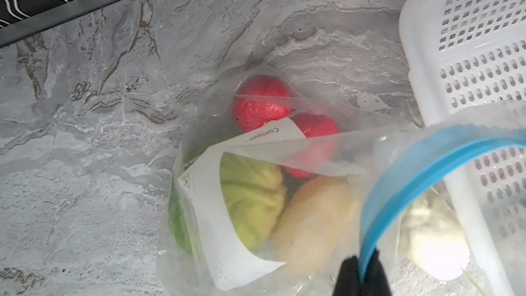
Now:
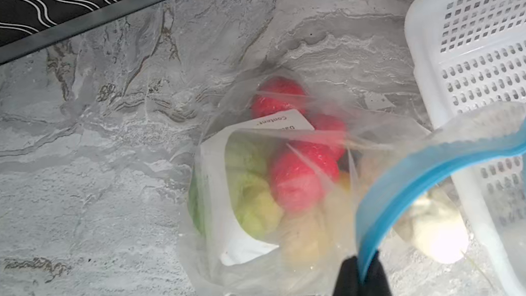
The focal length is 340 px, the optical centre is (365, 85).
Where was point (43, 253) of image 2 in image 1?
[15, 263]
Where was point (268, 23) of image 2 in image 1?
[254, 16]
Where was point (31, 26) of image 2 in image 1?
[1, 18]
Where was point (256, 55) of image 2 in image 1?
[241, 52]
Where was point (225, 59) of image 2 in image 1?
[207, 56]
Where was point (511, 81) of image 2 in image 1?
[514, 82]
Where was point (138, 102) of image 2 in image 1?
[115, 102]
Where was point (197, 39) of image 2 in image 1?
[178, 33]
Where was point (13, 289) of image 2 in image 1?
out of view
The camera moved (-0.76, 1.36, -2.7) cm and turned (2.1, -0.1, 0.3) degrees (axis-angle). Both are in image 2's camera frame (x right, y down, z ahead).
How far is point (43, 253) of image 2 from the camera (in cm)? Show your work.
Same point in image 1: (15, 263)
Lens distortion: small, but non-square pixels can throw off triangulation
Depth ≈ 36.0 cm
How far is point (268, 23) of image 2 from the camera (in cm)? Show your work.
Same point in image 1: (254, 16)
Lens distortion: small
With the camera's turn undone = (254, 16) rotated by (-2.1, 0.1, -0.3) degrees = (255, 29)
Parallax in x = 255 - 268 = -13 px
Pixels from centre = 255 - 365 = -110 px
Depth = (focal length × move right - pixels from centre × move ahead) / parallax = (340 × (-0.76) - (-110) × (-2.7)) / (-13) = (-258.4 - 297) / (-13) = -555.4 / (-13) = 42.7 cm
